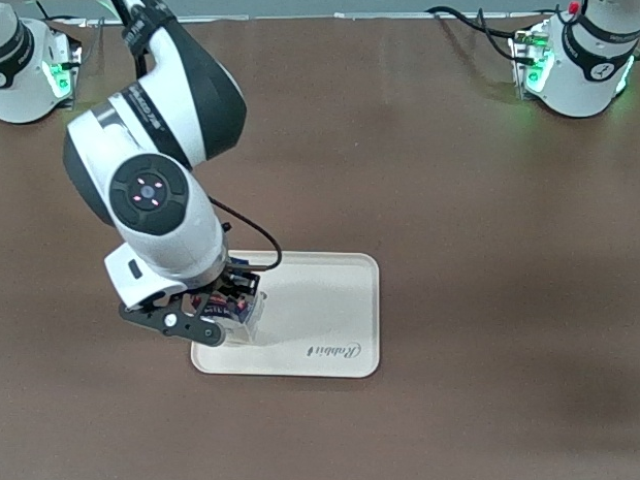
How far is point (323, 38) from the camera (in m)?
1.330
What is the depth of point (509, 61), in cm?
130.6
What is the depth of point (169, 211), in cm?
57.1
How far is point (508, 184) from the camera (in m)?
1.222
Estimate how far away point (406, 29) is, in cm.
134.5
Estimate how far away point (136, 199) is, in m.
0.567
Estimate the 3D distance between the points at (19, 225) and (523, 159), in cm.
91.6
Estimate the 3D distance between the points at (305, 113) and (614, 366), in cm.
70.3
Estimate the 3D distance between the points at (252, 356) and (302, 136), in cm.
42.8
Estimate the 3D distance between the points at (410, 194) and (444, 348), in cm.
29.4
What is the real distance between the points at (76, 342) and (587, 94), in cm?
98.9
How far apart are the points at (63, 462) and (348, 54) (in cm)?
90.8
